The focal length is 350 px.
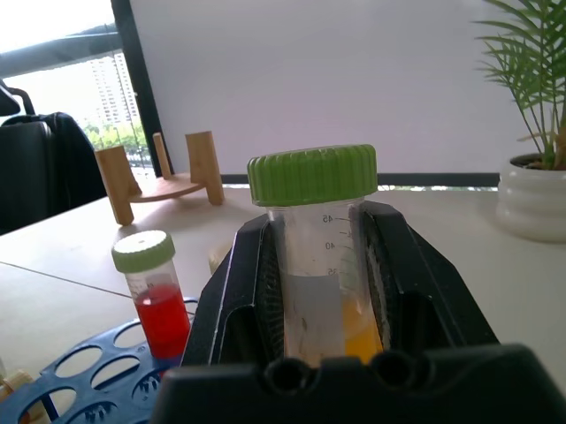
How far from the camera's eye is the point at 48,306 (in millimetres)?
368

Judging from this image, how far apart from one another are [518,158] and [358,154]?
416mm

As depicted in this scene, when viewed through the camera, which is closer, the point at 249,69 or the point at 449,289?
the point at 449,289

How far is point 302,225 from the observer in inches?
3.48

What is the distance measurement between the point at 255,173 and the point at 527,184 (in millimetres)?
371

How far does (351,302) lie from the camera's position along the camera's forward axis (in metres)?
0.094

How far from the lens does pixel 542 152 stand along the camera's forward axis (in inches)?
16.24

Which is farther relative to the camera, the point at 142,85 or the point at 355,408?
the point at 142,85

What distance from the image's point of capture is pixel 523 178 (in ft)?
1.163

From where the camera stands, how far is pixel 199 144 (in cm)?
62.1

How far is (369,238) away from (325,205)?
16mm

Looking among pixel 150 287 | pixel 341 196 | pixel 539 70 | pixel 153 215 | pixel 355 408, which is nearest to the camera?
pixel 355 408

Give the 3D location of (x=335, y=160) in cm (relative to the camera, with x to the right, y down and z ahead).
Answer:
(1.3, -1.2, 8.1)

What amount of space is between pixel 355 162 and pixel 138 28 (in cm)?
97.3

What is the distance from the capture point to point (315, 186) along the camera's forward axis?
82 mm

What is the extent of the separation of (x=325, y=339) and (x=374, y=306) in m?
0.016

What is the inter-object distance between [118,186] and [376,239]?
24.17 inches

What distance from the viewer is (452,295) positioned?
65mm

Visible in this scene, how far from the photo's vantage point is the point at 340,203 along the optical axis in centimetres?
8.7

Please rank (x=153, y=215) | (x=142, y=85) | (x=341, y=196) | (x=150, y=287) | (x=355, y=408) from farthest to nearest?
(x=142, y=85) > (x=153, y=215) > (x=150, y=287) > (x=341, y=196) > (x=355, y=408)

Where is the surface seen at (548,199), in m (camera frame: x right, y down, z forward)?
(0.262, -0.012, 0.336)

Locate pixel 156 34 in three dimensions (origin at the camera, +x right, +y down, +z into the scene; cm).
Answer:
(-29.7, -43.0, 84.1)

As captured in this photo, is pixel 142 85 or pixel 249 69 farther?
pixel 142 85
